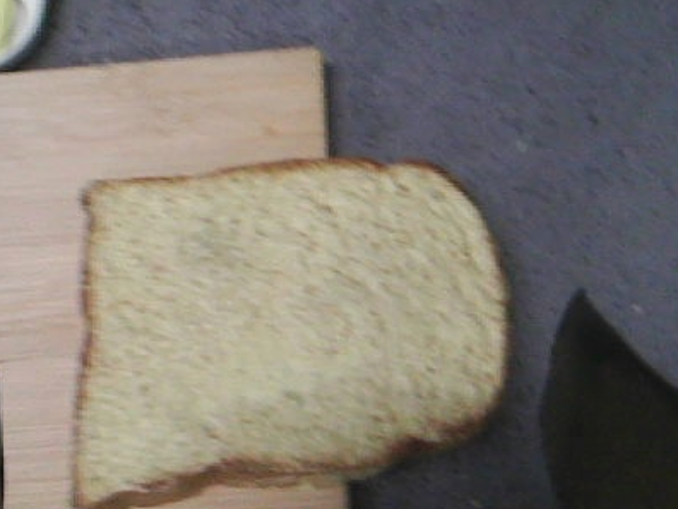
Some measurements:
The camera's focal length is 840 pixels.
Is the bread leftward or rightward of the gripper? Format: JSON
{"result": "right"}
If the end effector travels 10 cm straight along where it's pointed, does it stop short of the bread? Format: JSON
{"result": true}
